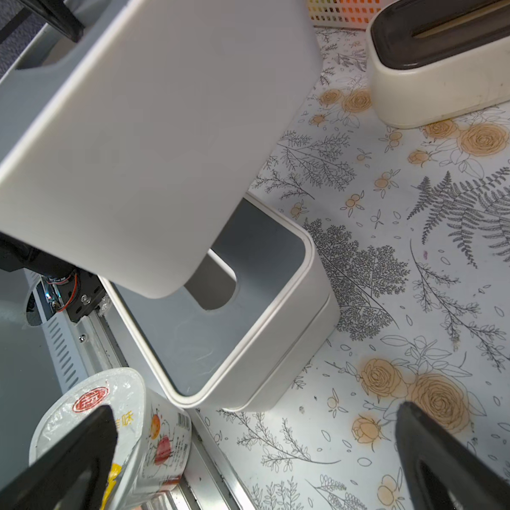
Measured against the claw, the floral cloth at column 476, row 222 lies right.
For the fingertips to be even with the floral cloth at column 476, row 222, the arm must advance 17.8 centimetres.
